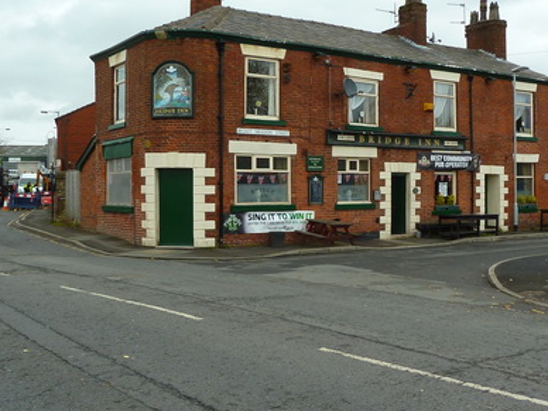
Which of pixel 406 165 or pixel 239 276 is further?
pixel 406 165

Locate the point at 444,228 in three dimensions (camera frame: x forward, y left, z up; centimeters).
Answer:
(2341, -622, -82)

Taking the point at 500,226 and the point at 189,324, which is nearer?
the point at 189,324

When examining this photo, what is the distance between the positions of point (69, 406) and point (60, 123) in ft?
127

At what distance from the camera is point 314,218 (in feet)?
70.2

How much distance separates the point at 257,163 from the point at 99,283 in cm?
899

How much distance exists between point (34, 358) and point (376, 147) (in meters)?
17.1

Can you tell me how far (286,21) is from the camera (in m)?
24.0

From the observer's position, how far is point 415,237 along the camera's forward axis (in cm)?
2329

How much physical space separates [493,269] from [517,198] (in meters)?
13.6

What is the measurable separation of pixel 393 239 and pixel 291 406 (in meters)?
18.1

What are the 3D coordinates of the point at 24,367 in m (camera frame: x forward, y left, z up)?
(6.62, 2.44, -1.59)

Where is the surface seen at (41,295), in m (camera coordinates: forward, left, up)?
(10.91, 3.76, -1.46)

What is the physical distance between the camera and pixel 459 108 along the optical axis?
24.9 meters

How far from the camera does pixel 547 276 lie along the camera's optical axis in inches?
512

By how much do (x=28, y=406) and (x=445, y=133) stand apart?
21139 millimetres

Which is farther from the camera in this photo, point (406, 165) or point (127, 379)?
point (406, 165)

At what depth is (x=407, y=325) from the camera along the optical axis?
8.61 m

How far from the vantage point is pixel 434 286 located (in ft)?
40.9

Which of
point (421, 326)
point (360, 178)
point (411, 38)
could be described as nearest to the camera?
point (421, 326)

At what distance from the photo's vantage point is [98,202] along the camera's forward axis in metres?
23.8

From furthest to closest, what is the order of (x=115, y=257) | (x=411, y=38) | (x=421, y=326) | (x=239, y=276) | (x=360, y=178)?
(x=411, y=38) → (x=360, y=178) → (x=115, y=257) → (x=239, y=276) → (x=421, y=326)

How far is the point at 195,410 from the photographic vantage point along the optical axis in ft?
17.4
